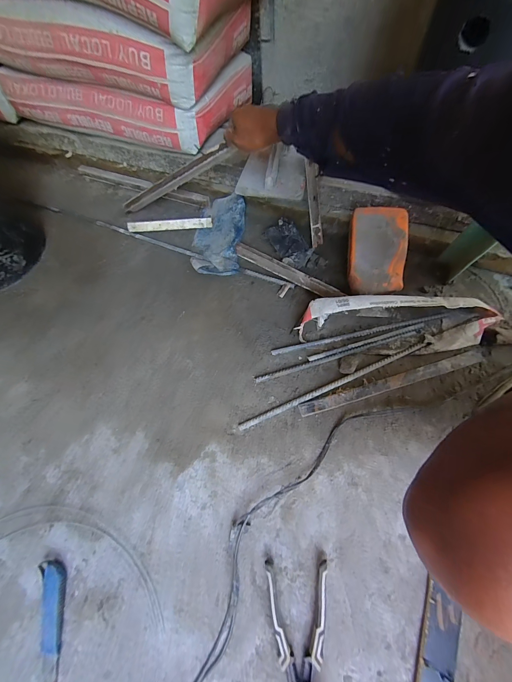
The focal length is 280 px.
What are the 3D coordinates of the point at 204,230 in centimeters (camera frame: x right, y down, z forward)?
(-13.1, -28.3, 71.8)

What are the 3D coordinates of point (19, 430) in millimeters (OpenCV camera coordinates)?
(-461, 175, 546)

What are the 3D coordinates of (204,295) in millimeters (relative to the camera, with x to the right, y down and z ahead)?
(-120, -107, 654)

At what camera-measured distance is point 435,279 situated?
0.63m

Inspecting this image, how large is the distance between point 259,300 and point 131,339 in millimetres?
294

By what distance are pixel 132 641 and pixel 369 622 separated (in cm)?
35.2

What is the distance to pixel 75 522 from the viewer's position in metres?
0.48

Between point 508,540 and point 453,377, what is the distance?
1.478 ft

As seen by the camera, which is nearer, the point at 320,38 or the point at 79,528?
the point at 79,528

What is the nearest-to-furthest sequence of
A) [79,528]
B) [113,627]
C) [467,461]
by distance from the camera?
[467,461], [113,627], [79,528]

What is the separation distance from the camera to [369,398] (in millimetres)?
534

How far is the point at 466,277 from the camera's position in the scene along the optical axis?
63.5cm

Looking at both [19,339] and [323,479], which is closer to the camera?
[323,479]

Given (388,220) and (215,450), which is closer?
(215,450)

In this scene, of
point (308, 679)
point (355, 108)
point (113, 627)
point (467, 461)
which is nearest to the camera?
point (467, 461)

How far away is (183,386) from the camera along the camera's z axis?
0.57 meters

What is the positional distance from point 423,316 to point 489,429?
0.41 metres

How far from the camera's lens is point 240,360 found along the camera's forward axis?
1.913ft

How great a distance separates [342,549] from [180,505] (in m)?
0.28

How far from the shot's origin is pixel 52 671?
0.41m

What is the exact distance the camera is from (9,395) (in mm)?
573

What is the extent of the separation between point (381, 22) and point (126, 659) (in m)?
1.25

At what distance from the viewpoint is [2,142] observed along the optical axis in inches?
32.10
